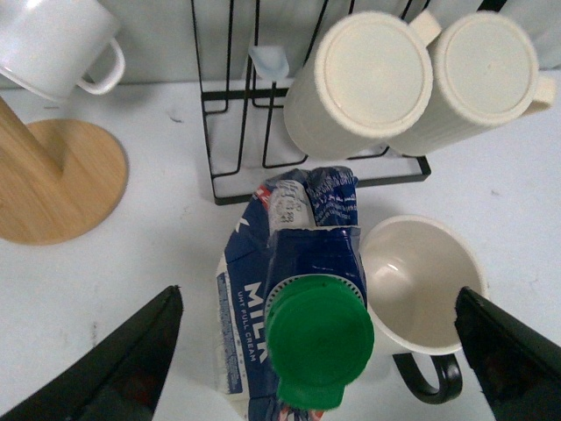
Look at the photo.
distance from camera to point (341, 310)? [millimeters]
That's 94 mm.
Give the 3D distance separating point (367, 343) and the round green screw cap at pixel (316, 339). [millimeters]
Around 14 mm.
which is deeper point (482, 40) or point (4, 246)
Point (4, 246) is the farther one.
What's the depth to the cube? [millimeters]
This photo doesn't show any cube.
